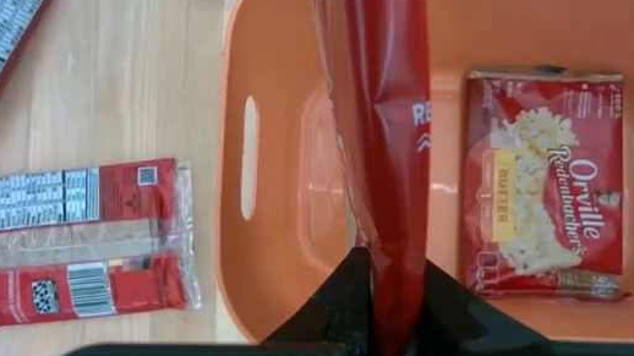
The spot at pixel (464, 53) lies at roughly 25.2 centimeters from the camera.
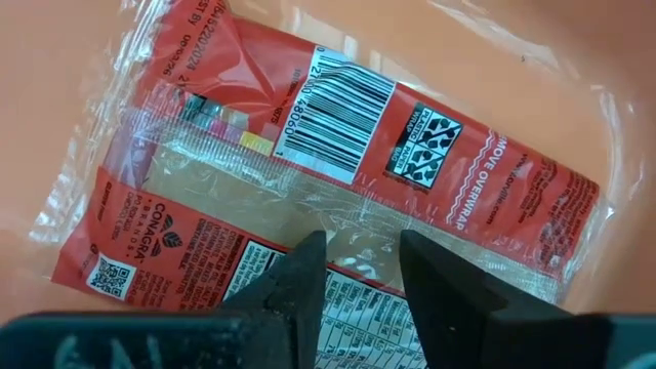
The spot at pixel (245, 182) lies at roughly 10.9 centimeters from the camera.
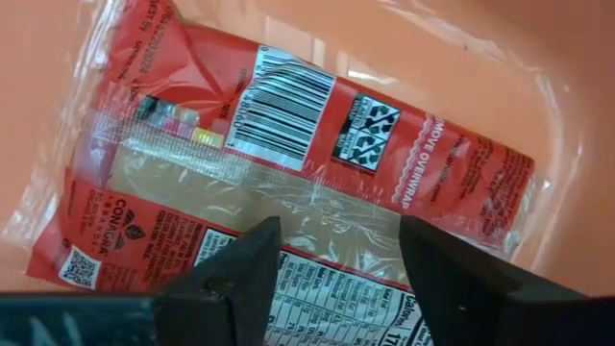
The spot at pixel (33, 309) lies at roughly 3.5 centimeters from the camera.
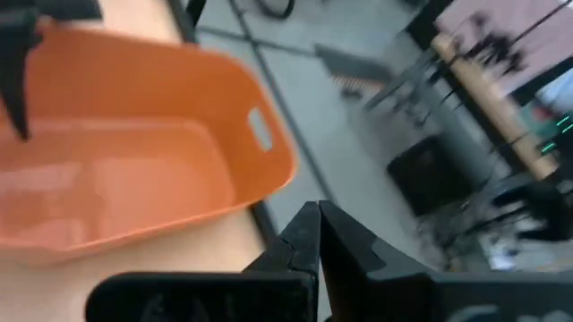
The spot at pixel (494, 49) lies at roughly 241.9 centimeters from the camera.
